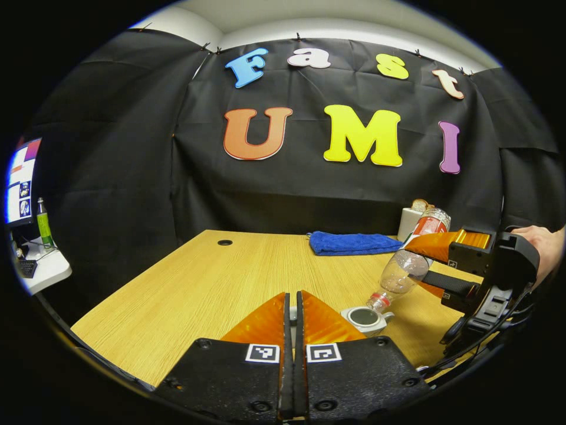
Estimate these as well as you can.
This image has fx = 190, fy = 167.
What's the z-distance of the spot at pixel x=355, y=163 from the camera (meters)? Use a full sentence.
The distance from the camera to the spot at pixel x=355, y=163 is 0.719 meters.
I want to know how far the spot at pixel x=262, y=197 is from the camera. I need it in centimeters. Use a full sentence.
Relative to the camera, the spot at pixel x=262, y=197 sits at a depth of 77.4 centimeters.
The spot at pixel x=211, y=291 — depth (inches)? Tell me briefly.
The spot at pixel x=211, y=291 sits 13.0 inches from the camera.
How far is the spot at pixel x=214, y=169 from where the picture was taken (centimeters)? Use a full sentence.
The spot at pixel x=214, y=169 appears at a camera distance of 77.6 centimeters.
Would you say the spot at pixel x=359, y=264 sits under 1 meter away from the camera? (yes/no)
yes
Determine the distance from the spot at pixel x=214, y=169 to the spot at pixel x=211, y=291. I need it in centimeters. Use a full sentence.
The distance of the spot at pixel x=214, y=169 from the spot at pixel x=211, y=291 is about 61.8 centimeters.
